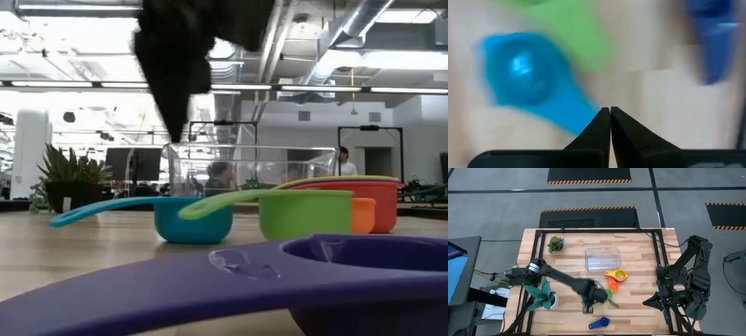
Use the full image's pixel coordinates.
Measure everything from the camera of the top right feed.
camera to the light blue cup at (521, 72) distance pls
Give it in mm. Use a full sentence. Measured from the camera, the light blue cup at (521, 72) is 173 mm away.
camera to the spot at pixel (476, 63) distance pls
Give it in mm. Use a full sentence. Measured from the camera, the spot at pixel (476, 63) is 170 mm away.
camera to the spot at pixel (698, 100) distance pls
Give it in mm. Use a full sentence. Measured from the camera, the spot at pixel (698, 100) is 217 mm away.
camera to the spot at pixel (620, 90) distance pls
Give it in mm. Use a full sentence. Measured from the camera, the spot at pixel (620, 90) is 198 mm away.
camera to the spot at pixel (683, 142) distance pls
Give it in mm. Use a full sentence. Measured from the camera, the spot at pixel (683, 142) is 231 mm away.
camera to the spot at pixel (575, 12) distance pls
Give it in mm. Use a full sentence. Measured from the camera, the spot at pixel (575, 12) is 171 mm away.
